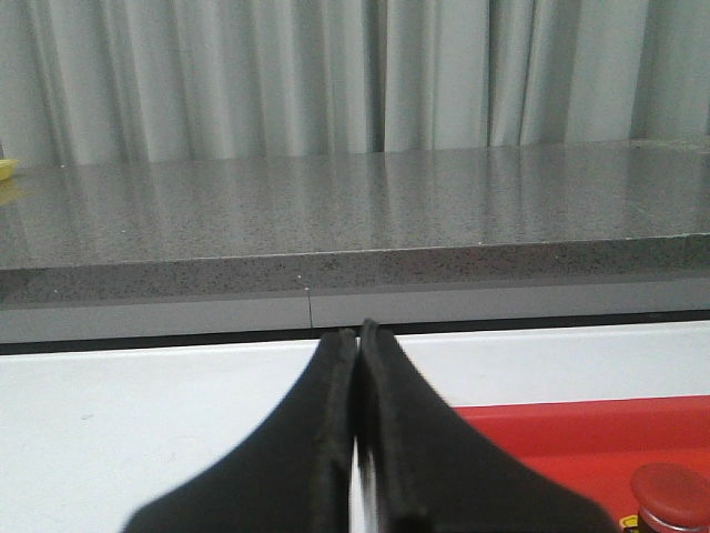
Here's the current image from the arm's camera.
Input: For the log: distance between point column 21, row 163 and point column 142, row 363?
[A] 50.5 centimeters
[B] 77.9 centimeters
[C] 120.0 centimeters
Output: B
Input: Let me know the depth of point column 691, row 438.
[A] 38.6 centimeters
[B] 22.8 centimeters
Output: A
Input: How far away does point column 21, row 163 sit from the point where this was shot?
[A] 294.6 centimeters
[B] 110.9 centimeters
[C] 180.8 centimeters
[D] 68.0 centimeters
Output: B
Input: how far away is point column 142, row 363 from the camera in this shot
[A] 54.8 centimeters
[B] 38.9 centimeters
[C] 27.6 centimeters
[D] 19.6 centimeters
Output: A
